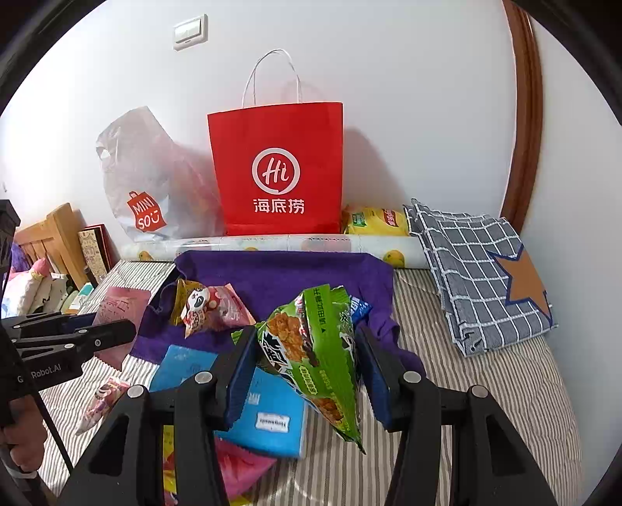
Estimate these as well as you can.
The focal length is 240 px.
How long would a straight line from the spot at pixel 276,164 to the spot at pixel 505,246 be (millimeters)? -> 471 millimeters
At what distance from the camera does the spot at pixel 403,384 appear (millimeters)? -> 70 millimeters
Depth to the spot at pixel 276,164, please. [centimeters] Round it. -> 37 centimeters
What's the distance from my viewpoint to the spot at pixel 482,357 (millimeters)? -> 249 millimeters
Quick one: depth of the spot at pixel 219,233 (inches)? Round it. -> 19 inches
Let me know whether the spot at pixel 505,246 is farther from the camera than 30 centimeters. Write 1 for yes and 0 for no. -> 1
